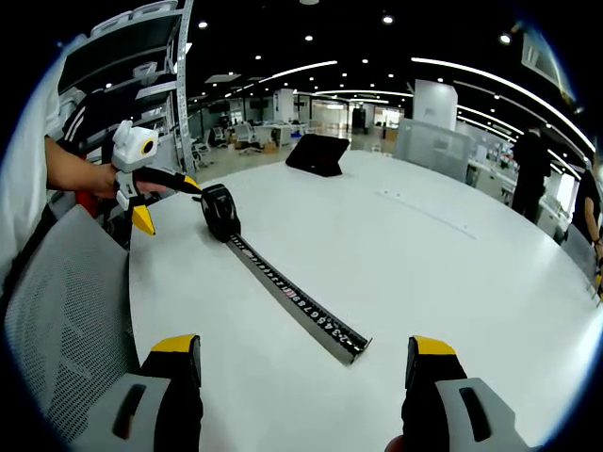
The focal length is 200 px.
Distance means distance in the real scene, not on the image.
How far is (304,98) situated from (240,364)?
633.8 cm

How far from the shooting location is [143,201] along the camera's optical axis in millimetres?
216

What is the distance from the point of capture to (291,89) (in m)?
4.625

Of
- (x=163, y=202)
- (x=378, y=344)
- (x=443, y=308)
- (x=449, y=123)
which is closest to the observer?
(x=378, y=344)

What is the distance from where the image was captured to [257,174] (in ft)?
2.005

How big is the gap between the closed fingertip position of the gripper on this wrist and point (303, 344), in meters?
0.065

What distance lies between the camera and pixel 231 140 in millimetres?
4587

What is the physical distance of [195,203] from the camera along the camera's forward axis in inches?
17.84

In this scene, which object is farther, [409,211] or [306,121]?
[306,121]

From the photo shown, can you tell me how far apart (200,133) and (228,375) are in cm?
618.1

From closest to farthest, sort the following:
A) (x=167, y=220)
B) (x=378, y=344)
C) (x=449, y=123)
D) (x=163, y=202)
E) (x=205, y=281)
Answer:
(x=378, y=344) → (x=205, y=281) → (x=167, y=220) → (x=163, y=202) → (x=449, y=123)

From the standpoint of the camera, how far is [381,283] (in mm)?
239

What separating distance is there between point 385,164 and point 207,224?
74.2 centimetres

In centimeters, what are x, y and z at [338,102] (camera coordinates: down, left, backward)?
(-403.1, -101.8, -479.6)

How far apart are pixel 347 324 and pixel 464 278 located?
0.693 feet

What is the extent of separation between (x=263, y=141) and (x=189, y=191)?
468.3 cm

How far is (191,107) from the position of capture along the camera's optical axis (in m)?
4.114

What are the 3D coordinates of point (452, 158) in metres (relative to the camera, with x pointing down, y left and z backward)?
(-0.458, -0.842, -0.831)

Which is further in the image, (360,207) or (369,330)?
(360,207)

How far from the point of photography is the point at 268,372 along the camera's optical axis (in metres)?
0.151

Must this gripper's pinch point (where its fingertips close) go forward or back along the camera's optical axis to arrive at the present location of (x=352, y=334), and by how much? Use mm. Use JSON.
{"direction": "forward", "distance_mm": 45}

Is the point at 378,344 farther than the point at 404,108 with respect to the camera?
No

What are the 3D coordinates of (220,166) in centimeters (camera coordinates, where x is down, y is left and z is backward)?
(-135.6, 155.4, -329.1)

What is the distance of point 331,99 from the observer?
4.794m

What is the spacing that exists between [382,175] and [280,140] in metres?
4.226

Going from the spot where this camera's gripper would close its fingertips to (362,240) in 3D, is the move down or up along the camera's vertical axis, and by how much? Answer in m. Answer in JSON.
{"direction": "up", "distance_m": 0.060}

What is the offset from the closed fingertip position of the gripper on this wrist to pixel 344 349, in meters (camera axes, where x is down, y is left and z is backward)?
(0.039, -0.033, -0.034)
